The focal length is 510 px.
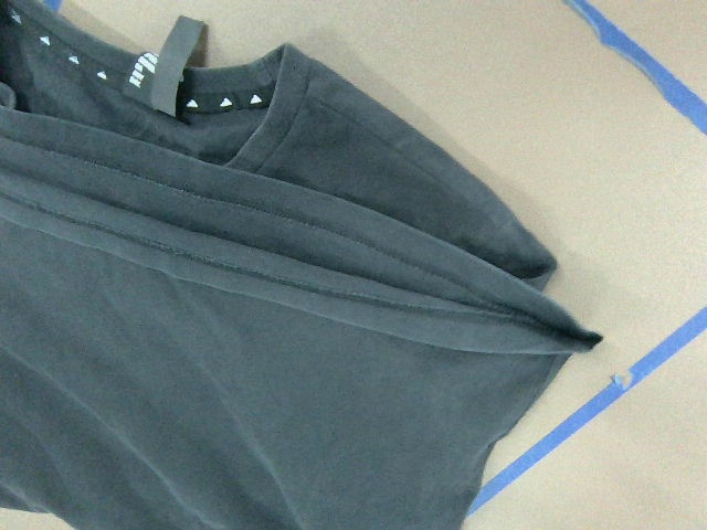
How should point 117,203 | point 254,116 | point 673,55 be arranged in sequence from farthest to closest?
point 117,203 → point 254,116 → point 673,55

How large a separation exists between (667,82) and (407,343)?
190 mm

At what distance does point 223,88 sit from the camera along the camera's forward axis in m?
0.288

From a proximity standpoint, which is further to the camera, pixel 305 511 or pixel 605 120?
pixel 305 511

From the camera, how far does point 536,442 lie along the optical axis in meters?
0.324

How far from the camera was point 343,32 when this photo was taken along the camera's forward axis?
269mm

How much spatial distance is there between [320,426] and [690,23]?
0.299 meters

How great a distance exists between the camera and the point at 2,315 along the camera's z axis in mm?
367

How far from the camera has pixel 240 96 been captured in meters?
0.288

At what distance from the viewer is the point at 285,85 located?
11.04 inches

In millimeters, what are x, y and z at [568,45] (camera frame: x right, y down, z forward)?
(105, -107, 250)

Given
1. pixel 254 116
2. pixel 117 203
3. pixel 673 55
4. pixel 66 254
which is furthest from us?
pixel 66 254

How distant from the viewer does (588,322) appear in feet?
0.960

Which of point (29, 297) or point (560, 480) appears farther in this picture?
point (29, 297)

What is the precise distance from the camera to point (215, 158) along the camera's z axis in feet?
0.984

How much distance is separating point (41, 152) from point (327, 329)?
0.685 feet

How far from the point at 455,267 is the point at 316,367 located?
0.358 feet

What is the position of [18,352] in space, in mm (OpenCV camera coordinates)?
(-247, 66, 373)

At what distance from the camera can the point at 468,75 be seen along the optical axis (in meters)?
0.264

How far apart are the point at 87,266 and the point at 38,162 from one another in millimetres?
71

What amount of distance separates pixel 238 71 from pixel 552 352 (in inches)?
9.29

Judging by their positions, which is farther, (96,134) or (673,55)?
(96,134)

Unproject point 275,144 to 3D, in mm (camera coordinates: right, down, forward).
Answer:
(-45, -68, 292)
